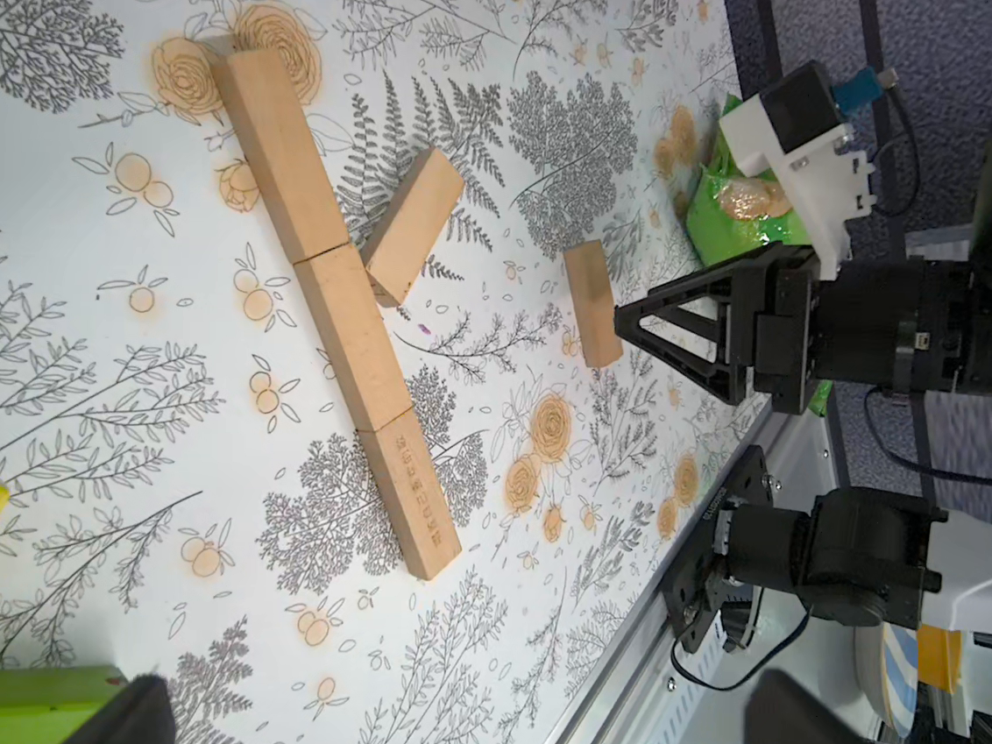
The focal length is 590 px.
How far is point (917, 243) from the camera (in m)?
0.591
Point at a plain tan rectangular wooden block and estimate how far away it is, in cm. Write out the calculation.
Location: (251, 79)
Edge pixels: (249, 165), (313, 139)
Apparent span = √((313 − 249)² + (165 − 139)²) = 69 px
Actual span ≈ 2.7 cm
Distance from the camera = focal length × actual span / apparent span = 590 × 2.7 / 69 = 23.1 cm
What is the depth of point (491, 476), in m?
0.328
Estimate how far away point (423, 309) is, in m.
0.297
